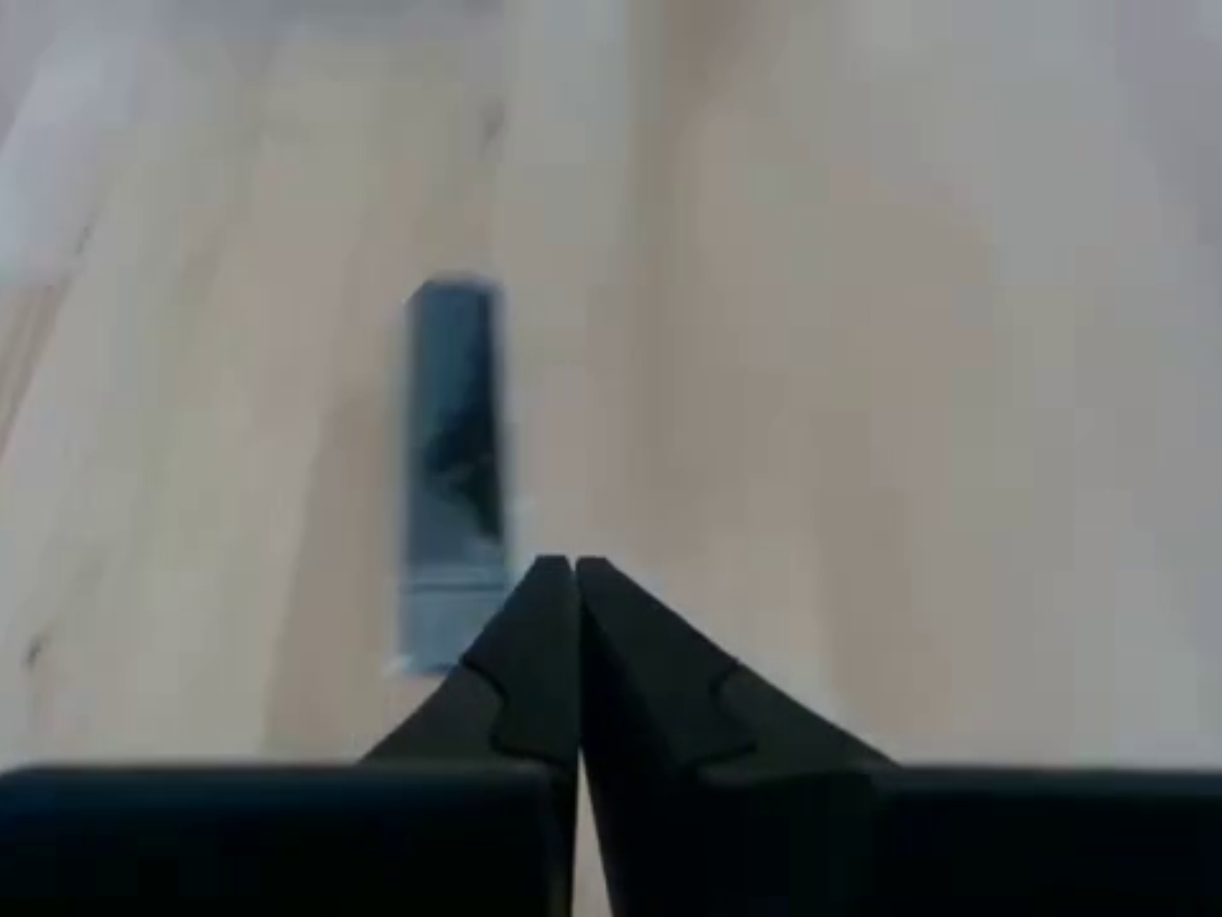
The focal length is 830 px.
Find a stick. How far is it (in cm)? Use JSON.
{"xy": [449, 459], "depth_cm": 23.5}
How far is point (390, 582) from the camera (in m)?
0.22
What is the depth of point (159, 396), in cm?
24.6
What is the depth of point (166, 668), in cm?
20.8
